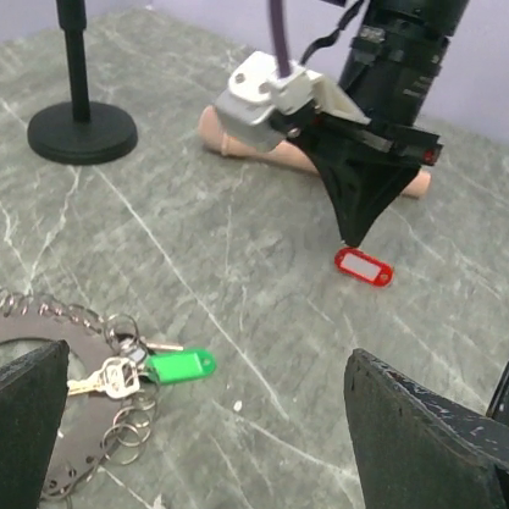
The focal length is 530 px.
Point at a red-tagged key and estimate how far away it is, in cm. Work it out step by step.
Position in the image: (354, 263)
Edges: (336, 254), (390, 280)
Span in pixels = sqrt((390 - 336)^2 + (280 - 254)^2) = 60 px
Real span ≈ 4.9 cm
Distance from the camera = focal length * real span / span in pixels = 530 * 4.9 / 60 = 43.3 cm
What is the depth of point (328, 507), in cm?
29.7
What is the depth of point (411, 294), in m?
0.429
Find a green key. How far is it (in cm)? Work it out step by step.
Position in the image: (186, 365)
Edges: (149, 370), (215, 361)
Span in pixels = sqrt((215 - 149)^2 + (370 - 361)^2) = 67 px
Real span ≈ 4.5 cm
Distance from the camera = focal length * real span / span in pixels = 530 * 4.5 / 67 = 35.6 cm
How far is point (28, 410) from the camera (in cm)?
12.0
